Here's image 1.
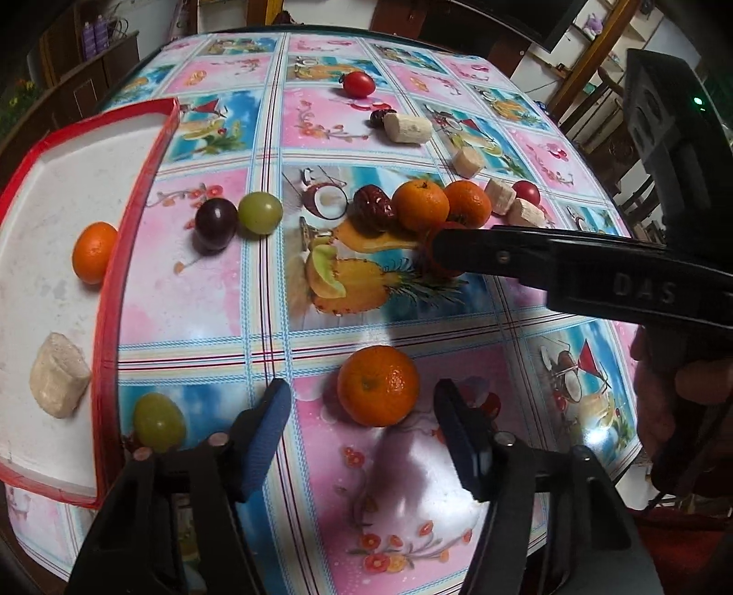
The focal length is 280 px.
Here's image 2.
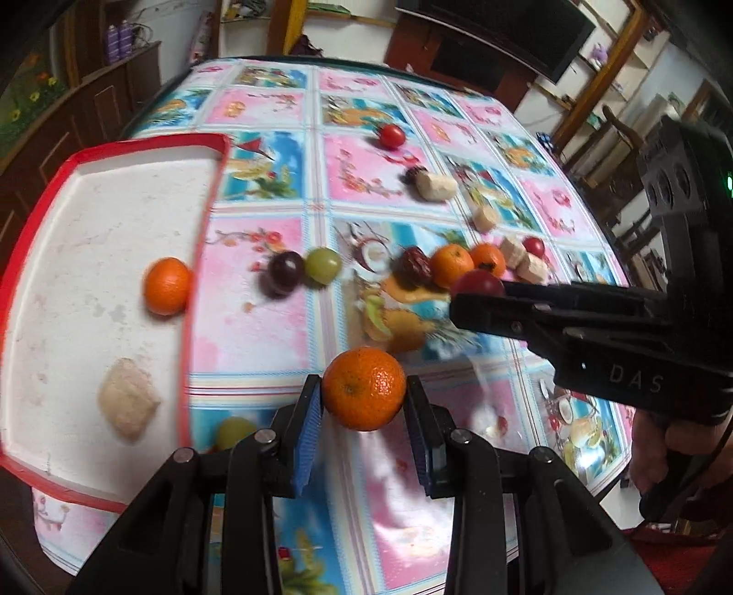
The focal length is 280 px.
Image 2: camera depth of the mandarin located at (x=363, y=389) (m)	0.102
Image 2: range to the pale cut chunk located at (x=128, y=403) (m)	0.097
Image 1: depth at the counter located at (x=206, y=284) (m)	0.135
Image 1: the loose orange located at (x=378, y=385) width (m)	0.035
